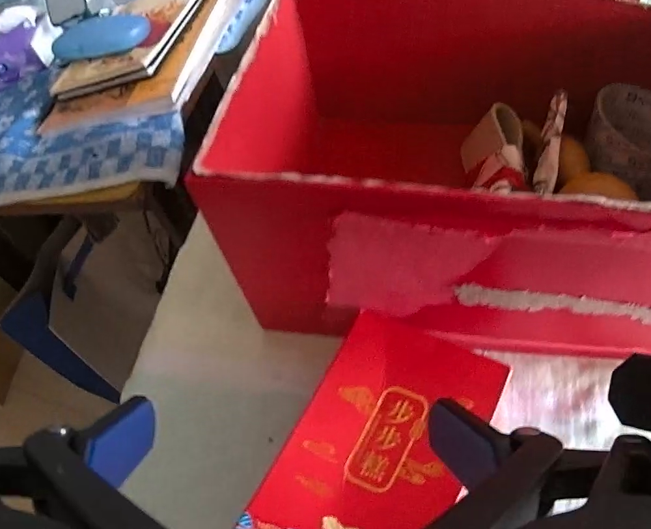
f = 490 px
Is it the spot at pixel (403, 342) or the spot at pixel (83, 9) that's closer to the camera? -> The spot at pixel (403, 342).
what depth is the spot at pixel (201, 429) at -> 10.1 inches.
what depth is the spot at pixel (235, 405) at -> 10.3 inches.
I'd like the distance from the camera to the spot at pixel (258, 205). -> 7.3 inches.
